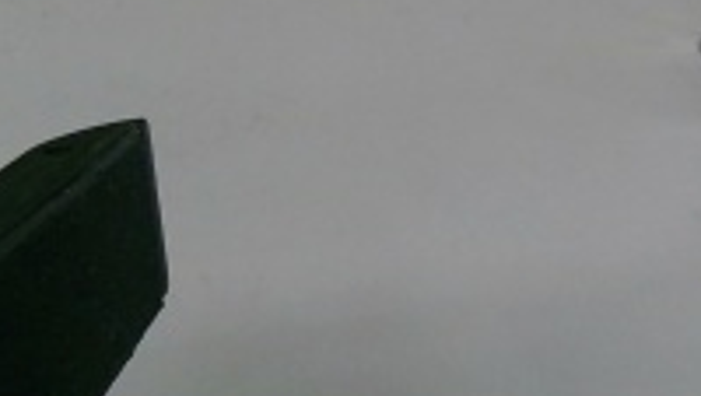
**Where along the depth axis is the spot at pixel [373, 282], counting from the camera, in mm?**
194mm

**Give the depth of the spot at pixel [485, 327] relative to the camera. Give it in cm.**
19cm

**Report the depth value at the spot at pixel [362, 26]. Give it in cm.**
26cm

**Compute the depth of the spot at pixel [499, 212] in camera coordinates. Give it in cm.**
21cm

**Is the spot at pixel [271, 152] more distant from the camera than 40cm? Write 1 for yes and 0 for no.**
0

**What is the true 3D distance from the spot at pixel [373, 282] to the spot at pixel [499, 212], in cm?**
4cm

